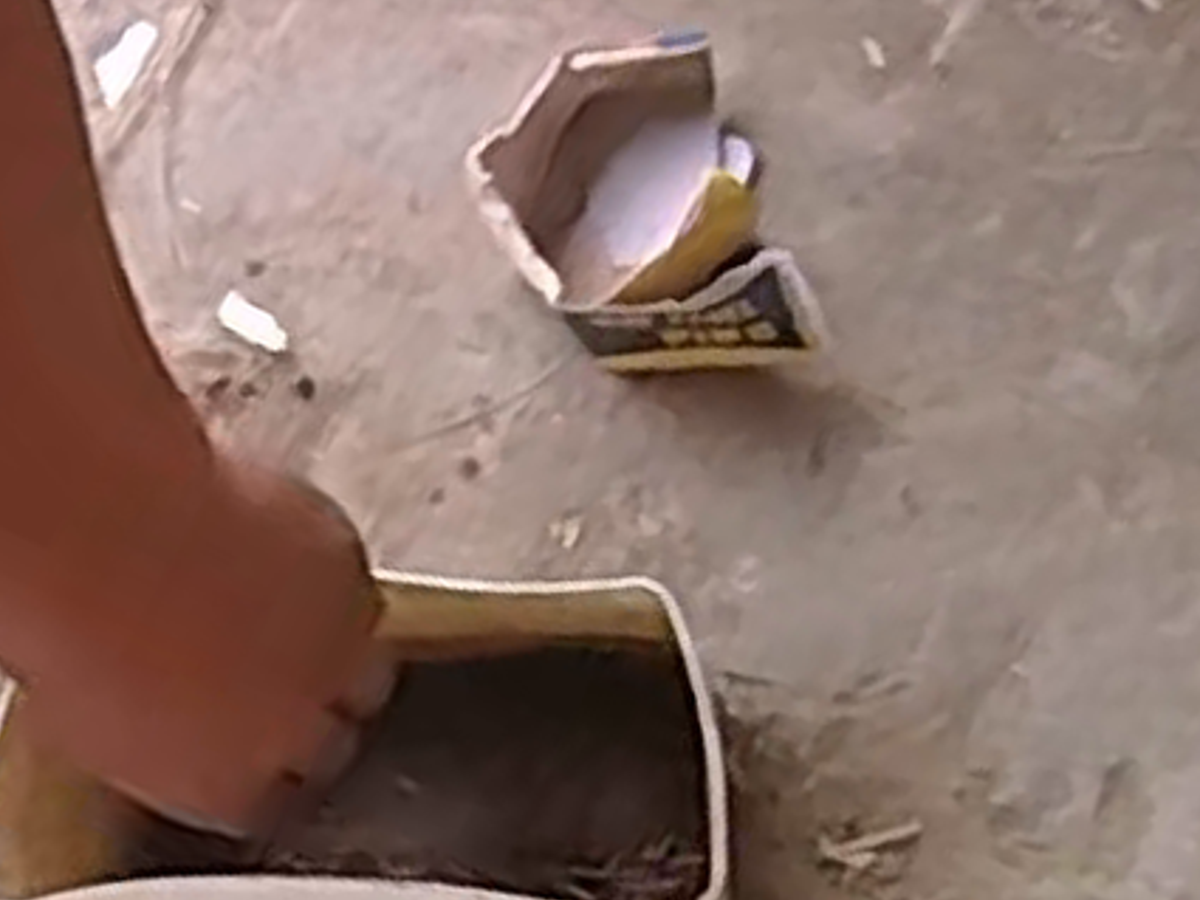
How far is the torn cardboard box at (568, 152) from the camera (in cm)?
70.0
